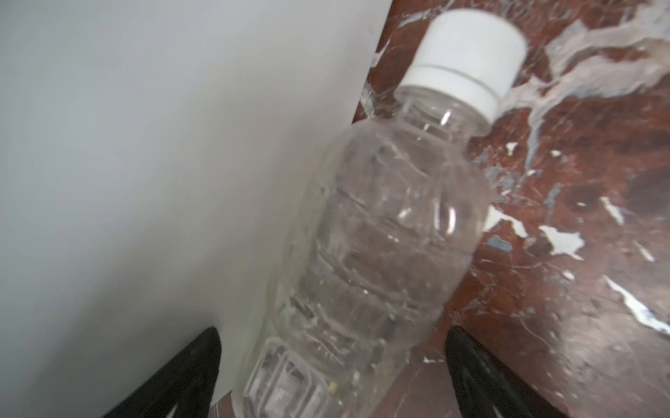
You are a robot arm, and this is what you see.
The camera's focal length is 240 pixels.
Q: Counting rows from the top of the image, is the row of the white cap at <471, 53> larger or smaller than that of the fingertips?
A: The row number is smaller for the white cap at <471, 53>.
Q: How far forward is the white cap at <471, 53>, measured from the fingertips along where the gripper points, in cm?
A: Approx. 1.1 cm.
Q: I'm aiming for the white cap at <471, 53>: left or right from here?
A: Easy: right.
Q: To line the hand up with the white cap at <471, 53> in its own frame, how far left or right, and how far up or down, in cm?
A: The gripper should go 3.7 cm to the right and 9.4 cm up.
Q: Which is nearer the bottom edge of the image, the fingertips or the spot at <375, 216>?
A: The fingertips are nearer the bottom of the image than the spot at <375, 216>.
